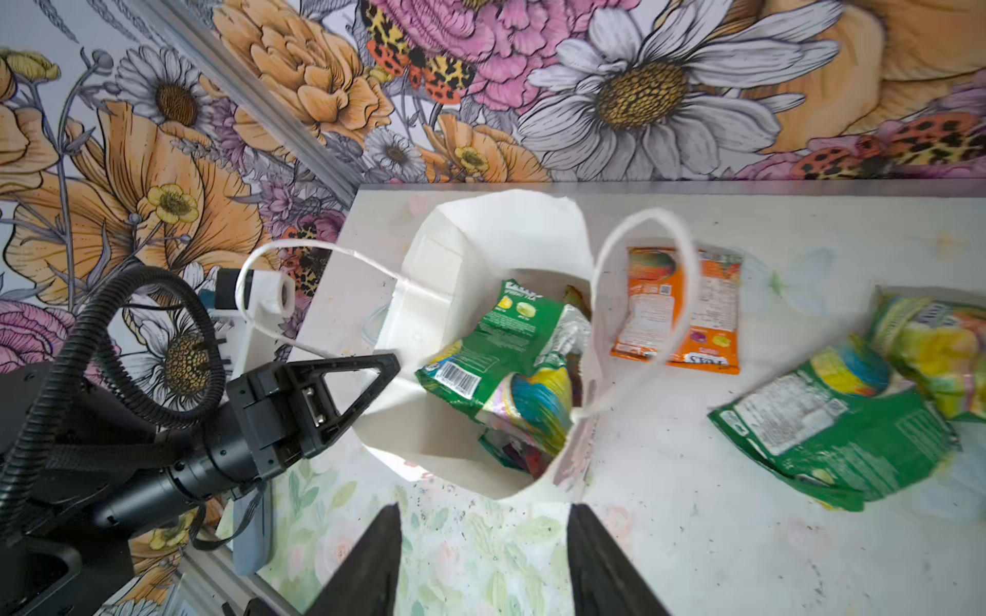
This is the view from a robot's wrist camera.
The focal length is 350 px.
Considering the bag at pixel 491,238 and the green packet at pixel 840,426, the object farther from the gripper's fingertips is the green packet.
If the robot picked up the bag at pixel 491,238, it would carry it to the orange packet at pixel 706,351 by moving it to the right in the frame.
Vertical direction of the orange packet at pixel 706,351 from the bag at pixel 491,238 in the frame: down
